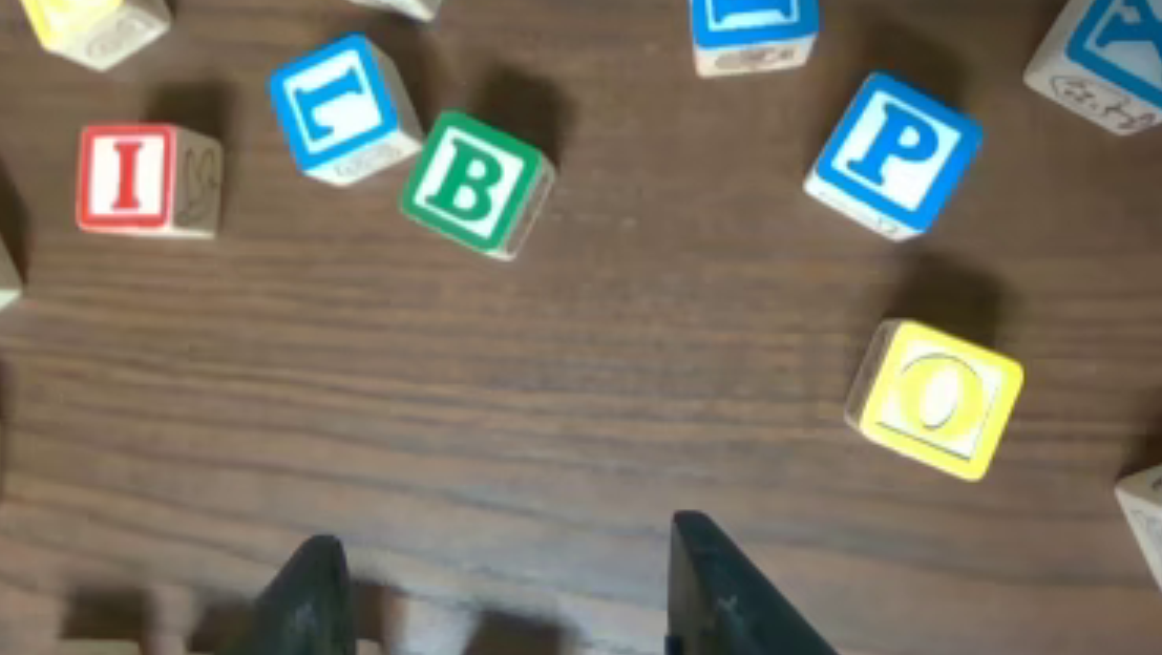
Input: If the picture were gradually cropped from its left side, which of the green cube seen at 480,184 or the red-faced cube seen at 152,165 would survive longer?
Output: the green cube
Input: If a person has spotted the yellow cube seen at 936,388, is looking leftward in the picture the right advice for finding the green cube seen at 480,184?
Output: yes
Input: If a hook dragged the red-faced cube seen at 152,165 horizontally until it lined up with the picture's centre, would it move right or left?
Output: right
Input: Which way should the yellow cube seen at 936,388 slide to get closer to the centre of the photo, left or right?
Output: left
